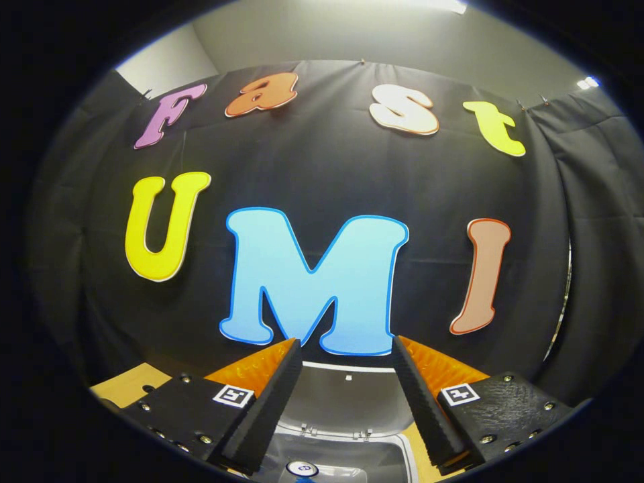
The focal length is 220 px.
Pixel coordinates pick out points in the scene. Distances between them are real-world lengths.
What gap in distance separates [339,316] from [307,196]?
259mm

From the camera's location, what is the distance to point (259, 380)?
85 mm

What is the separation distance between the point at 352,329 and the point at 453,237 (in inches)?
11.21

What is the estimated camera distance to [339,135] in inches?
16.41

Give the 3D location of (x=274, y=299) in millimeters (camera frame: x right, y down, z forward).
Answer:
(-89, 119, 369)

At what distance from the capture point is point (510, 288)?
36.2cm

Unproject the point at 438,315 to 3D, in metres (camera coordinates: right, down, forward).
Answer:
(0.234, 0.173, 0.363)

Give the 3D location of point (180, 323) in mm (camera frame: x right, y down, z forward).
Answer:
(-352, 217, 399)

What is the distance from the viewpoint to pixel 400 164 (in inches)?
15.62

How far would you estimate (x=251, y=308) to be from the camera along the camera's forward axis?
372 millimetres

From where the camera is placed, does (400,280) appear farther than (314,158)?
No

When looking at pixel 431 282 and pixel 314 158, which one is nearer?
pixel 431 282

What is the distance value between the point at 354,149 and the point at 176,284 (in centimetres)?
52.4

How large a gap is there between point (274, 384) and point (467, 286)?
1.431 ft

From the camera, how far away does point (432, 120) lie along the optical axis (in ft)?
1.35

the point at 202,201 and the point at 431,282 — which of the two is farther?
the point at 202,201

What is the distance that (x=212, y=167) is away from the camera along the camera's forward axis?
0.43 metres

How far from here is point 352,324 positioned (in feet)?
1.15

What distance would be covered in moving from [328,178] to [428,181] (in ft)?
0.68

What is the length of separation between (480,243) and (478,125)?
40.9 cm

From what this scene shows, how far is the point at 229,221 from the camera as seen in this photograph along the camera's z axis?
399 mm
